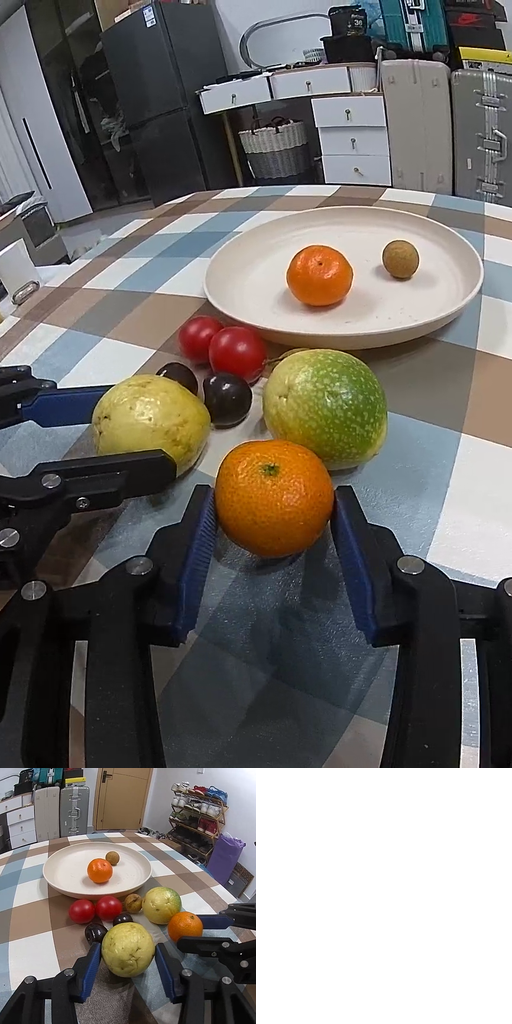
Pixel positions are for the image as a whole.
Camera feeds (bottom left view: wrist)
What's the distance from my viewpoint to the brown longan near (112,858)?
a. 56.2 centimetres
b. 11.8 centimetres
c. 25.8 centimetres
c

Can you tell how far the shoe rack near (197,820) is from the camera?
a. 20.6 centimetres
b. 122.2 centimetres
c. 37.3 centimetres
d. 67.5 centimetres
b

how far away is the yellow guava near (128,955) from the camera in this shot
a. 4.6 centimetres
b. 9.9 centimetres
b

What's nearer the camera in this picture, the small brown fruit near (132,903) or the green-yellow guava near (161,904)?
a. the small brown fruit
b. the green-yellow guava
b

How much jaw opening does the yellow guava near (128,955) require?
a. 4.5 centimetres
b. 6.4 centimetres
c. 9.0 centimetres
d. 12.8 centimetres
a

